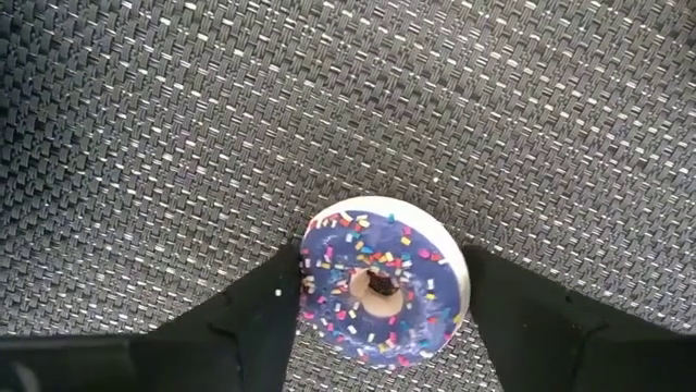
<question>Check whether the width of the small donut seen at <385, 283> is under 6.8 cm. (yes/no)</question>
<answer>Yes</answer>
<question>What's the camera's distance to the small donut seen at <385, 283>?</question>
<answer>Approx. 4 in</answer>
